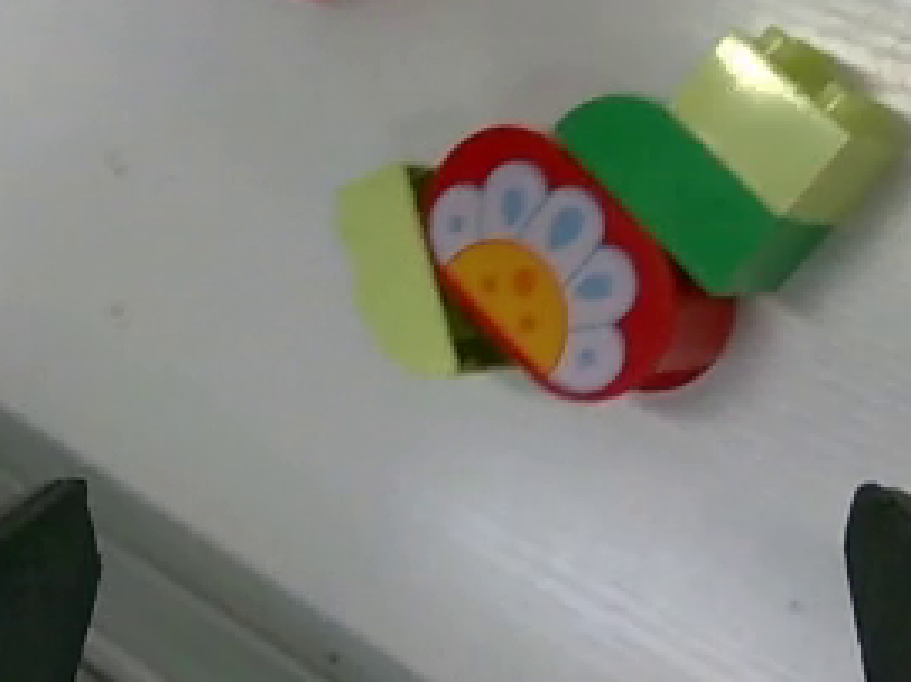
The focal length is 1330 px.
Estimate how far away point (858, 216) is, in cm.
25.9
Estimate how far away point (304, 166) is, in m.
0.33
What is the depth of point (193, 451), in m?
0.35
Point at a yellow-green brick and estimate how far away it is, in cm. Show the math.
Pixel: (774, 105)
Edge pixels: (714, 53), (869, 187)
Span in the image = sqrt((869 - 714)^2 + (187 - 53)^2) = 205 px
Physical span ≈ 3.8 cm
Depth = focal length * physical span / span in the image = 1330 * 3.8 / 205 = 24.7 cm
